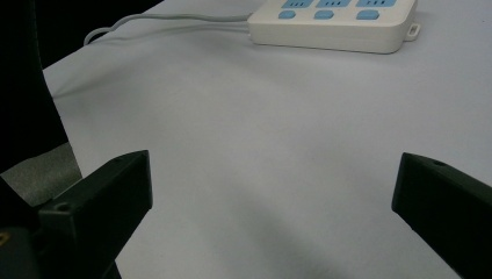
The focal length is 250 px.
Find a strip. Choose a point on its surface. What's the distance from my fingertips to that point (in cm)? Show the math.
Where the fingertips would meet: pixel (265, 154), depth ≈ 11.2 cm
Strip: pixel (333, 21), depth ≈ 24.0 cm
Ahead = object depth - fingertip depth = 24.0 - 11.2 = 12.8 cm
Right of the fingertips ≈ 7.5 cm
Down from the fingertips ≈ -11.9 cm
Distance = √(ahead² + right² + down²) = √(12.8² + 7.5² + (-11.9)²) = 19.0 cm
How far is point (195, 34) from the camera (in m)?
0.386
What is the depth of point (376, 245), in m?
0.137
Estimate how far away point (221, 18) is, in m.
0.360
